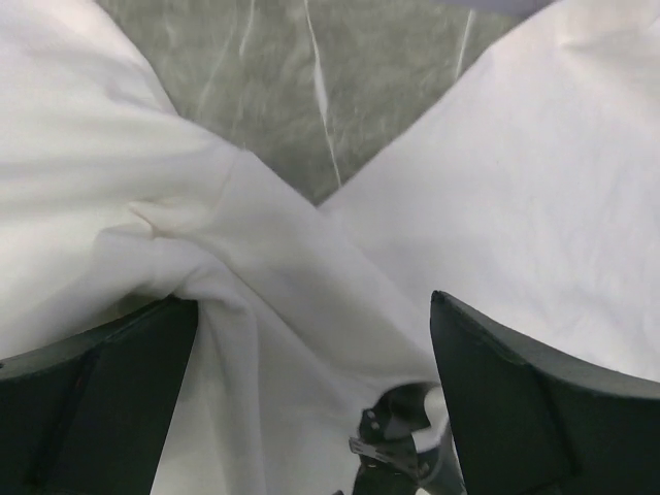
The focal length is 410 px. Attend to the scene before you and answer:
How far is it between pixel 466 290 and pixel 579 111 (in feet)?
0.430

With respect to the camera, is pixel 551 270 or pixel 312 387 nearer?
pixel 312 387

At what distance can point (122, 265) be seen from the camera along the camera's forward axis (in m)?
0.131

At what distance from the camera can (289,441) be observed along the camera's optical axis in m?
0.161

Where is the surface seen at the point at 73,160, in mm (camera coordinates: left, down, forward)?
(82, -29, 128)

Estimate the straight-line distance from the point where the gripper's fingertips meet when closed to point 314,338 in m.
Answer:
0.023

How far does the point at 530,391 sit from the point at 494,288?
149mm

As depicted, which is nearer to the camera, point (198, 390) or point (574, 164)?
point (198, 390)

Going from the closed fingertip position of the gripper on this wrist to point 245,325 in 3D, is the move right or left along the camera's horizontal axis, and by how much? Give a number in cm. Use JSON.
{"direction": "left", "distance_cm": 2.5}

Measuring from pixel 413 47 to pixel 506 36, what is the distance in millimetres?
62

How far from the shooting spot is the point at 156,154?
13.6 centimetres

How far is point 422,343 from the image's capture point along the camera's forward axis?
16.9 centimetres

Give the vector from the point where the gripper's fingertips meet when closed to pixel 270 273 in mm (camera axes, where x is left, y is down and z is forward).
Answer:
(16, -9, 6)

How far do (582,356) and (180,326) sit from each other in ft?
0.772

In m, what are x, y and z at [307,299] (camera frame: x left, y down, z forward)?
(0.008, 0.020, 0.161)

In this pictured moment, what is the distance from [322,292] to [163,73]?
102 millimetres

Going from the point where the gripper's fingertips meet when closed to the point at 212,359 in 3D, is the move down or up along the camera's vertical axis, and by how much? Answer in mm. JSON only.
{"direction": "down", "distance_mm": 23}

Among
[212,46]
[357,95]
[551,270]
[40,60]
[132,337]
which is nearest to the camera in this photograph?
[132,337]

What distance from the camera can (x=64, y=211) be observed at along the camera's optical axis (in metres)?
0.129

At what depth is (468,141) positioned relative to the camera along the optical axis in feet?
0.668

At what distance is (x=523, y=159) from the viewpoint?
219 mm

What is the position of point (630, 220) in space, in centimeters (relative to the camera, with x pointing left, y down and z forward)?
(-19.5, -1.9, 25.8)

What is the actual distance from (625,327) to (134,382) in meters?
0.290

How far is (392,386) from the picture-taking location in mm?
172

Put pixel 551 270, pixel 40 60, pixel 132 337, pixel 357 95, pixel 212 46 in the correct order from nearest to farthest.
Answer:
pixel 132 337 → pixel 40 60 → pixel 212 46 → pixel 357 95 → pixel 551 270

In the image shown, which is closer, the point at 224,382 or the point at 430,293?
the point at 224,382

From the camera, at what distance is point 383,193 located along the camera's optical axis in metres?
0.185
